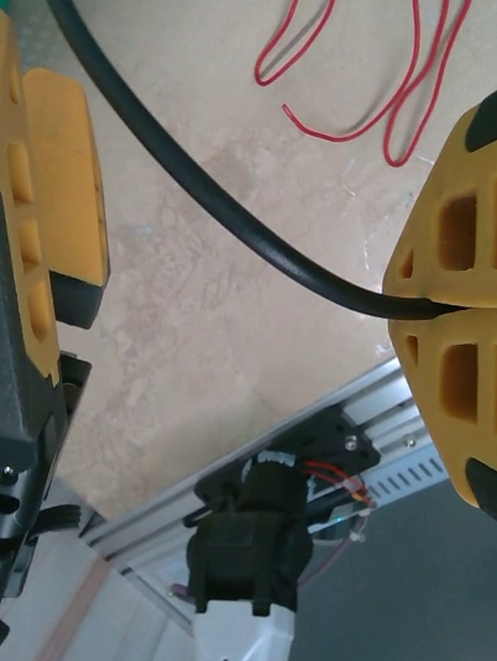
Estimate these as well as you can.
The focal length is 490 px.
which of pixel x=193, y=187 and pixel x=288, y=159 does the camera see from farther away pixel x=288, y=159
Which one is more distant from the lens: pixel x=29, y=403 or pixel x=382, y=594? pixel x=382, y=594
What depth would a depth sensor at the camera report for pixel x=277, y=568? 14.3 inches
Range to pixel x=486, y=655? 22.0 inches
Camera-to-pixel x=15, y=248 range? 2.8 inches
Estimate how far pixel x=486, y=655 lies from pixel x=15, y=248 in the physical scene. 26.8 inches
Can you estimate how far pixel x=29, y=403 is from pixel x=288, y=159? 12.1 inches
